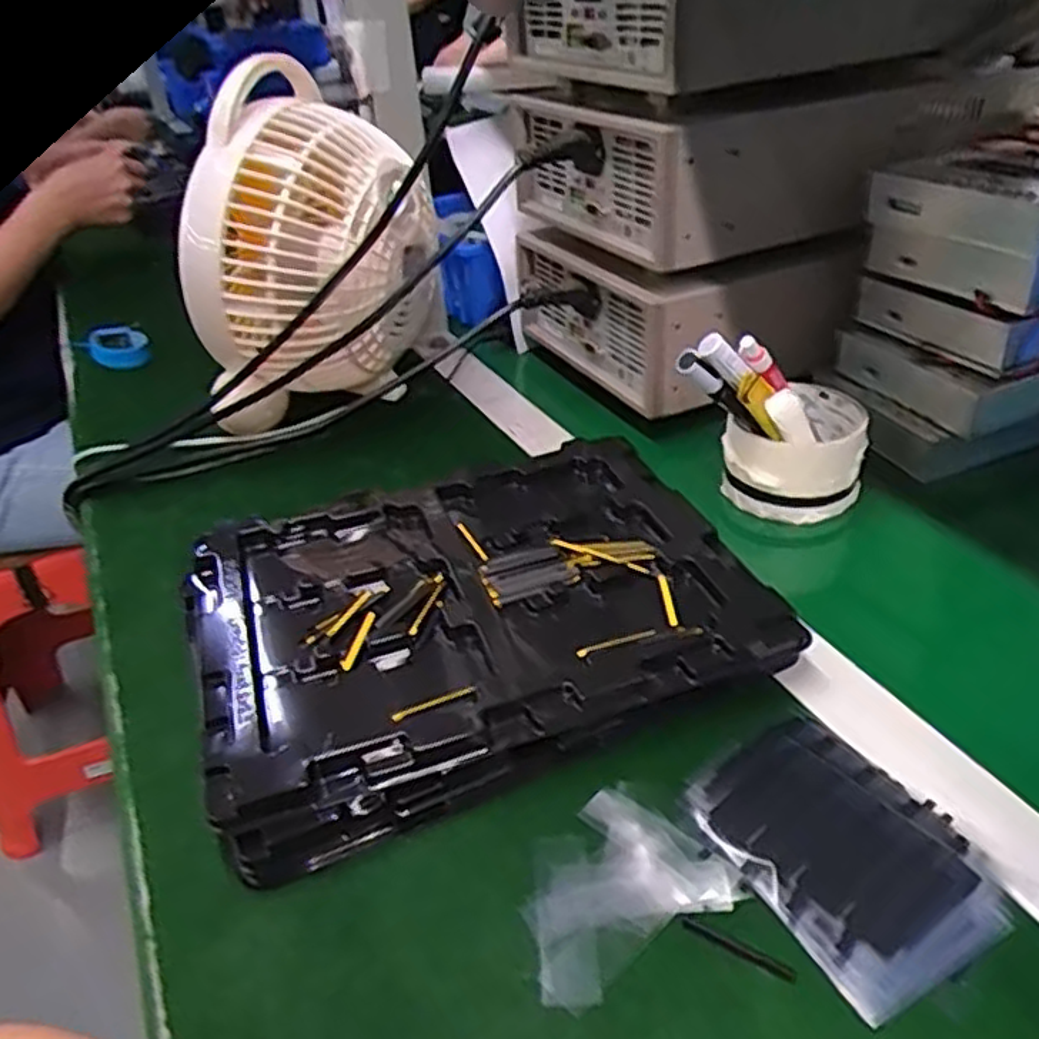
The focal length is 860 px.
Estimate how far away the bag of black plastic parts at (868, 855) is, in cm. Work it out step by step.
Edges: (749, 740), (953, 975)
Actual size ≈ 12.3 cm
Apparent size = sqrt((953 - 749)^2 + (975 - 740)^2) = 311 px
Distance from the camera = focal length * actual size / apparent size = 860 * 12.3 / 311 = 34.0 cm
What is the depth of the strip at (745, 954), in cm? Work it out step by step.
Edges: (681, 919), (796, 979)
Actual size ≈ 4.7 cm
Apparent size = sqrt((796 - 681)^2 + (979 - 919)^2) = 130 px
Distance from the camera = focal length * actual size / apparent size = 860 * 4.7 / 130 = 31.1 cm
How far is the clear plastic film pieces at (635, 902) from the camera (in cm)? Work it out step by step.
Edges: (542, 1003), (735, 868)
Actual size ≈ 9.2 cm
Apparent size = sqrt((735 - 542)^2 + (1003 - 868)^2) = 236 px
Distance from the camera = focal length * actual size / apparent size = 860 * 9.2 / 236 = 33.5 cm
